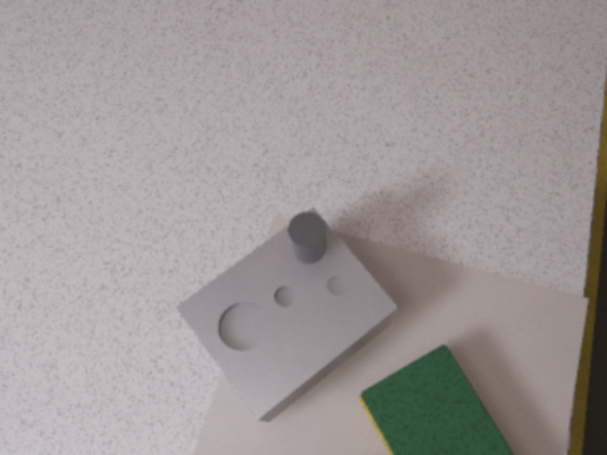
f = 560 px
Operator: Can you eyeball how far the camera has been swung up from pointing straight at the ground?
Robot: about 21 deg
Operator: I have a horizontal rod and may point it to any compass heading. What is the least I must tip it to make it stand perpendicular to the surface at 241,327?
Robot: about 90 deg
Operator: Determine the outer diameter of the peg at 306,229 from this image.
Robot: about 2.5 centimetres
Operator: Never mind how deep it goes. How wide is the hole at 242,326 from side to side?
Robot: about 3.4 centimetres
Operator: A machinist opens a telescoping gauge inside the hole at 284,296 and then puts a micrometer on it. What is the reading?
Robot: about 1.5 centimetres
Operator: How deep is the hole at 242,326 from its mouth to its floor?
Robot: about 0.9 centimetres
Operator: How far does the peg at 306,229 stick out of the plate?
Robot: about 3.7 centimetres
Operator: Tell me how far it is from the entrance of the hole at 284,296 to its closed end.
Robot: about 0.7 centimetres
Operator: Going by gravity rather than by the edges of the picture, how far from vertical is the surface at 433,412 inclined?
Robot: about 90 deg
